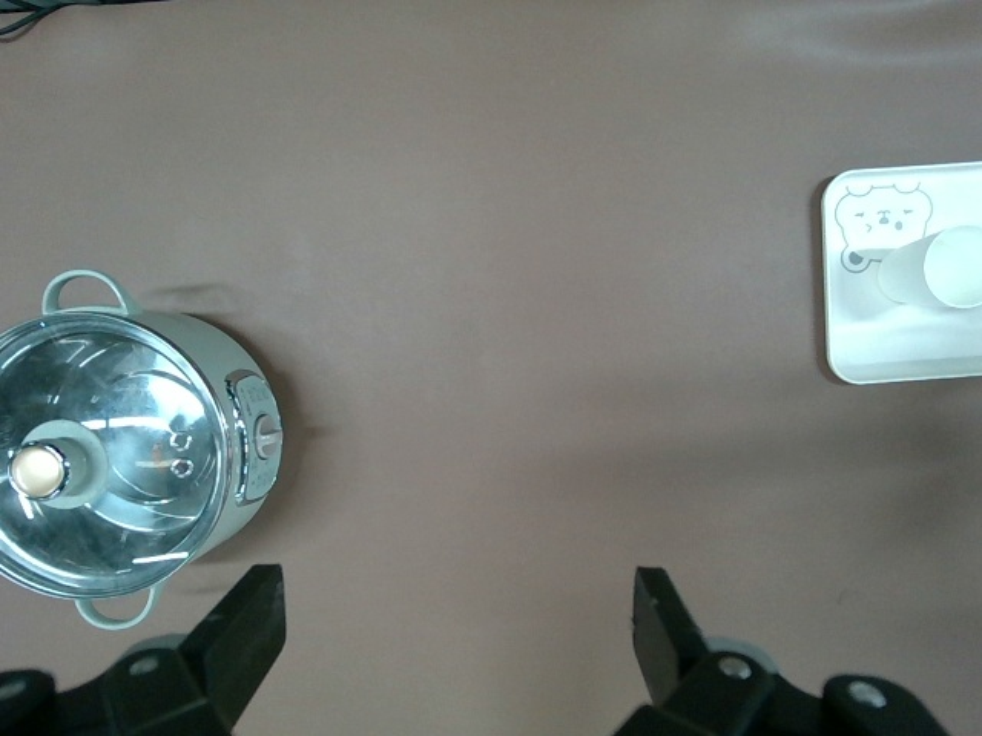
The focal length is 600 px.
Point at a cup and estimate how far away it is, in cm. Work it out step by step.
Pixel: (952, 272)
Edges: (929, 236), (929, 305)
Size in the image = 305 - 236 = 69 px
True size ~ 6.4 cm
Distance from the camera = focal length * true size / size in the image = 600 * 6.4 / 69 = 55.7 cm
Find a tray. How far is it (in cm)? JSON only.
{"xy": [906, 345], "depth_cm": 62.5}
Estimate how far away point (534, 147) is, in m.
0.612
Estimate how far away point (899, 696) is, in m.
0.097
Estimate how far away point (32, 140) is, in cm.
60.5
